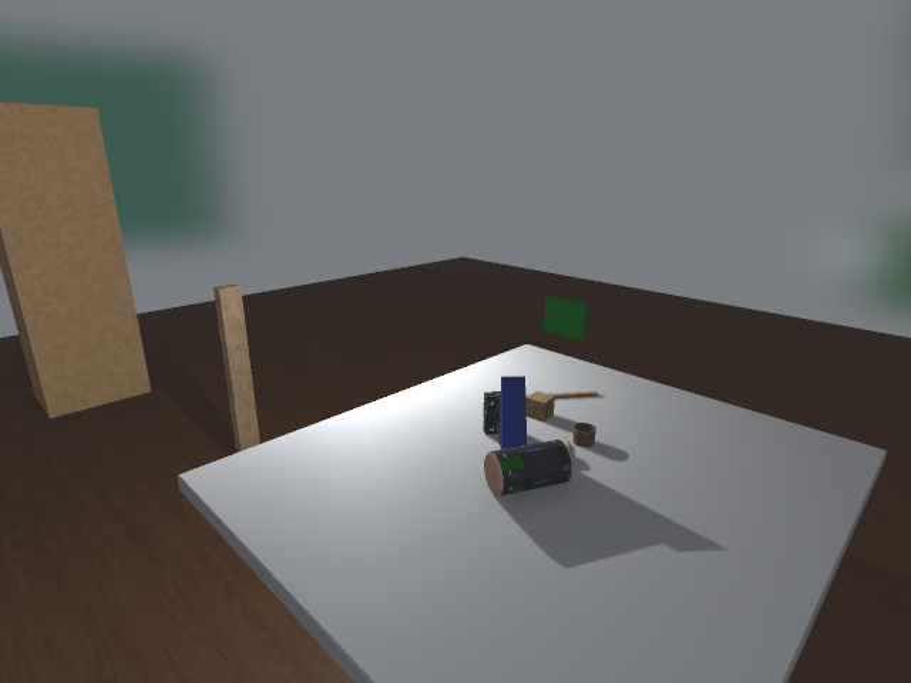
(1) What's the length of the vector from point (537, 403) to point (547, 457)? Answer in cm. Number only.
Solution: 23.6
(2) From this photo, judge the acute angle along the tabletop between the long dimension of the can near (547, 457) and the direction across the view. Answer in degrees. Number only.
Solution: 19
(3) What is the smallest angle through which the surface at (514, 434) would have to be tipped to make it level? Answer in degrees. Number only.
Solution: 69
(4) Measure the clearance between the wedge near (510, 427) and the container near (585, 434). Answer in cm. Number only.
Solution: 9.0
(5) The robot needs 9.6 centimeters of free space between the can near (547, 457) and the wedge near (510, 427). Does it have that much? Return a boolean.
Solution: false
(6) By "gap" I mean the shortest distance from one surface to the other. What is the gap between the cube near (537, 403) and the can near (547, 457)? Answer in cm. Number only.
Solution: 16.2
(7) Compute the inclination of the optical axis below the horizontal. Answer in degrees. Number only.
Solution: 19
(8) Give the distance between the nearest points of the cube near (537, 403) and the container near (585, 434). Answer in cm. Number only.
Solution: 7.6
